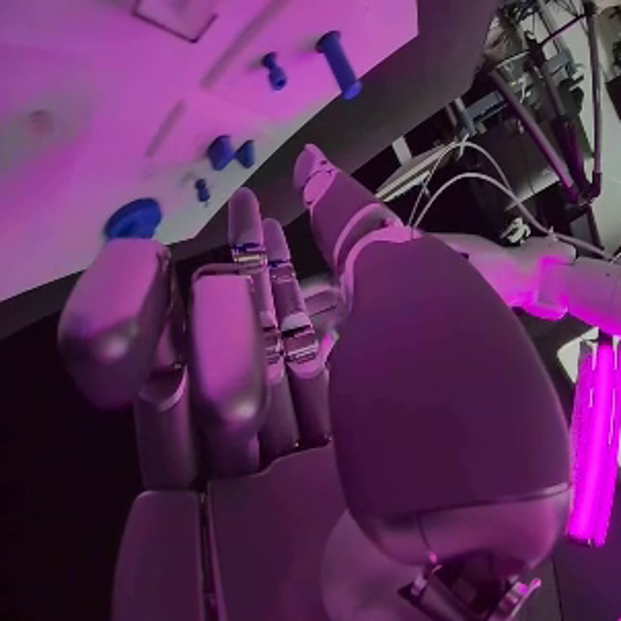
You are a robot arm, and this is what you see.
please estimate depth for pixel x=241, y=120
Roughly 8.7 inches.
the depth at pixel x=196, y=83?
Roughly 6.2 inches.
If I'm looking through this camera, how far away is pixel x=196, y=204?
Roughly 13.0 inches.
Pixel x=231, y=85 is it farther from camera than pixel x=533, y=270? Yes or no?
No.
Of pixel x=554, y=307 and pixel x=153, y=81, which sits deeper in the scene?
Pixel x=554, y=307.
